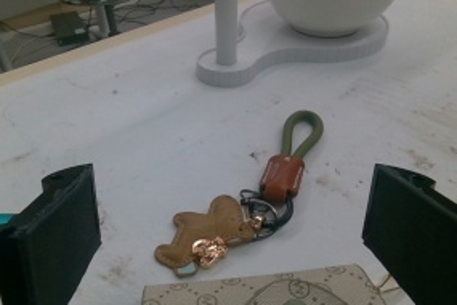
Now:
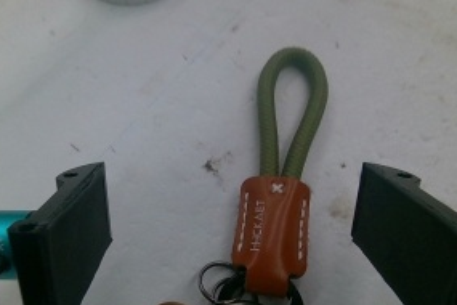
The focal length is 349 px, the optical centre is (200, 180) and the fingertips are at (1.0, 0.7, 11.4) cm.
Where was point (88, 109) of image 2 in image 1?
[190, 125]
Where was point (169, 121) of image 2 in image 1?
[233, 135]
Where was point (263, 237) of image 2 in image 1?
[276, 175]
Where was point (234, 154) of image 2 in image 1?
[268, 152]
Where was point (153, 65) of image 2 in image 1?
[228, 112]
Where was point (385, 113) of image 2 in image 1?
[355, 146]
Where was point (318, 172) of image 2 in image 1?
[312, 164]
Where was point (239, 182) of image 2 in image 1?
[268, 159]
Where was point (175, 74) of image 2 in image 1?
[240, 117]
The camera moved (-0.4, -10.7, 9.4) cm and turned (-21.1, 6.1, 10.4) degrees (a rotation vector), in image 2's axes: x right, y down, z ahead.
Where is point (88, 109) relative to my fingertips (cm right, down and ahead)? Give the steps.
Match in image 1: (190, 125)
Lens distortion: small
Corrected for the turn = (190, 125) rotated by (21.1, -6.1, -10.4) degrees = (124, -16)
Parallax in y = -16 - 109 = -125 px
Pixels from centre = -16 - 180 = -196 px
Depth = (focal length * move down - pixels from centre * move ahead) / parallax = (349 * (-10.7) - (-196) * 9.4) / (-125) = (-3734.3 - (-1842.4)) / (-125) = -1891.9 / (-125) = 15.1 cm
Right of the camera = (x - centre x) * depth / focal length = (88 - 200) * 15.1 / 349 = -4.8 cm
Down from the camera = (y - centre y) * depth / focal length = (109 - 180) * 15.1 / 349 = -3.1 cm
Offset = (right, down, depth) - fingertips = (-4.8, -3.1, 15.1) - (1.0, 0.7, 11.4) = (-5.8, -3.8, 3.7) cm
Between the fingers? no
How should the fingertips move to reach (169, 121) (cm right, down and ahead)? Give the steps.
Match in image 1: (233, 135)
Lens distortion: small
Corrected for the turn = (233, 135) rotated by (21.1, -6.1, -10.4) degrees = (175, -11)
Parallax in y = -11 - 121 = -132 px
Pixels from centre = -11 - 180 = -191 px
Depth = (focal length * move down - pixels from centre * move ahead) / parallax = (349 * (-10.7) - (-191) * 9.4) / (-132) = (-3734.3 - (-1795.4)) / (-132) = -1938.9 / (-132) = 14.7 cm
Right of the camera = (x - centre x) * depth / focal length = (169 - 200) * 14.7 / 349 = -1.3 cm
Down from the camera = (y - centre y) * depth / focal length = (121 - 180) * 14.7 / 349 = -2.5 cm
Offset = (right, down, depth) - fingertips = (-1.3, -2.5, 14.7) - (1.0, 0.7, 11.4) = (-2.3, -3.2, 3.3) cm
Between the fingers? no
